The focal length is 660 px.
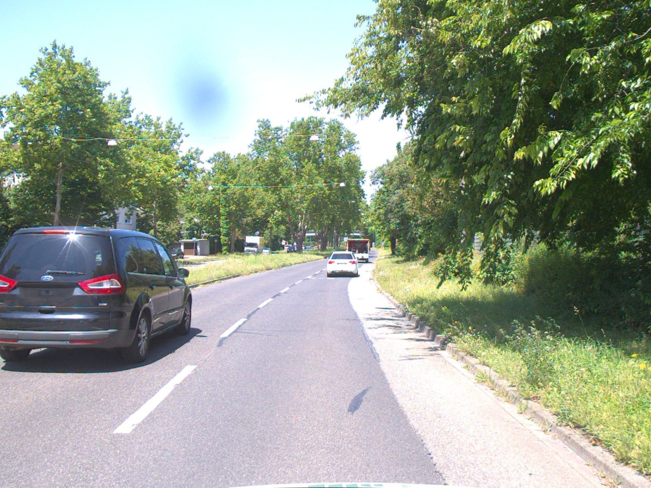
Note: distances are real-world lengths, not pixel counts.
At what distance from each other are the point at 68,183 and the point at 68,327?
4609 centimetres

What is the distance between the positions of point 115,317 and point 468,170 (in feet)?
18.4

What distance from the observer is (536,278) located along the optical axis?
54.7ft

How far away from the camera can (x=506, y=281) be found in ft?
65.8

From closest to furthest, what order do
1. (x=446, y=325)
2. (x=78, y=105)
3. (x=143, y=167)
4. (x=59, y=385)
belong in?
(x=59, y=385) < (x=446, y=325) < (x=78, y=105) < (x=143, y=167)

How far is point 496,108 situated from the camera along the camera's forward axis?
849cm

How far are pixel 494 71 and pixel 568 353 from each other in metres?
3.49

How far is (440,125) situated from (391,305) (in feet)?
30.2

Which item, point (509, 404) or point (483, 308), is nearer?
point (509, 404)

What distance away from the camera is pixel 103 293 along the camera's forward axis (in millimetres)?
7418

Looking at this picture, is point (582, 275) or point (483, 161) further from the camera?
point (582, 275)

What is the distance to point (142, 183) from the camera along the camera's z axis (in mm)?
51771

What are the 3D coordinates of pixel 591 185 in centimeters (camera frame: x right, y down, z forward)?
(368, -78, 908)

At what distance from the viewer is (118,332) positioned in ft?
24.1

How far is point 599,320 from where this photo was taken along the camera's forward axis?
1150cm

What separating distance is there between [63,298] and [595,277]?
9.31 metres

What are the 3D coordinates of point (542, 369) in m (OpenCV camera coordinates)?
(2.19, 1.20, 6.64)

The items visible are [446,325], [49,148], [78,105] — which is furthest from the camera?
[49,148]

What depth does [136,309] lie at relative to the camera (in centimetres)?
828

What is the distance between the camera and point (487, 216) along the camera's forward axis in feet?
35.6

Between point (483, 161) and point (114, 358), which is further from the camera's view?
point (483, 161)

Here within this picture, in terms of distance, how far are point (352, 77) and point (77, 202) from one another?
4010cm

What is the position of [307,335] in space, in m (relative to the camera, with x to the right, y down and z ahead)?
(-0.33, 1.59, 12.01)
